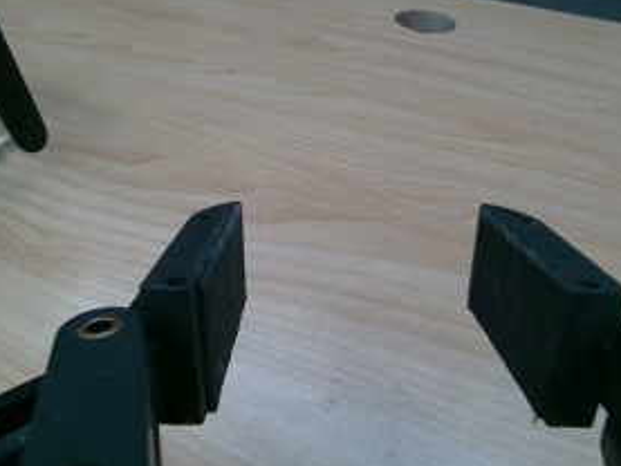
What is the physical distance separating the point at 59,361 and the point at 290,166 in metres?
0.19

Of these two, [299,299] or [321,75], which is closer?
[299,299]

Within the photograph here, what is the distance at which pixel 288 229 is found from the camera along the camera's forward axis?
0.684 ft

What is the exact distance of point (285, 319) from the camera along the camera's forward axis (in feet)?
0.57

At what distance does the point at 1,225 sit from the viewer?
204 mm

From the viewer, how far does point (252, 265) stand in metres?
0.19

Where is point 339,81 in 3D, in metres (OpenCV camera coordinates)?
(0.019, -0.096, 0.307)

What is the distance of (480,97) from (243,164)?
161mm

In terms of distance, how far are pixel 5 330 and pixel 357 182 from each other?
0.504 feet

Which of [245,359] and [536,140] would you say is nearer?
[245,359]

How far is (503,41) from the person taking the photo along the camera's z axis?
367 millimetres

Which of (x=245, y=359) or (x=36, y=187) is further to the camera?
(x=36, y=187)

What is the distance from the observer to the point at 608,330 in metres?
0.07

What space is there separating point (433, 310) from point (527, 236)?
98 mm

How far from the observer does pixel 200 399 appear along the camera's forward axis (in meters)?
0.08

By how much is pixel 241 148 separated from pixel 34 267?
0.357 ft

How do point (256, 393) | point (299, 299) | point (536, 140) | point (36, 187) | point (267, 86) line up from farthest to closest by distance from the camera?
point (267, 86), point (536, 140), point (36, 187), point (299, 299), point (256, 393)

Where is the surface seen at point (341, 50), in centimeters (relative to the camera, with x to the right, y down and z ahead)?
(2.2, -12.9, 34.0)

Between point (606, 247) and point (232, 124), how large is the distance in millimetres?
193

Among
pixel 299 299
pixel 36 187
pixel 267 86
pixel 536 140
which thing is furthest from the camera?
pixel 267 86

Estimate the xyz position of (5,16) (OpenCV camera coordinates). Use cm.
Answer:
(-22.6, -16.1, 36.0)

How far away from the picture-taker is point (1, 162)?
0.23 meters

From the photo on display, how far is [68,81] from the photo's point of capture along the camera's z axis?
0.29 meters
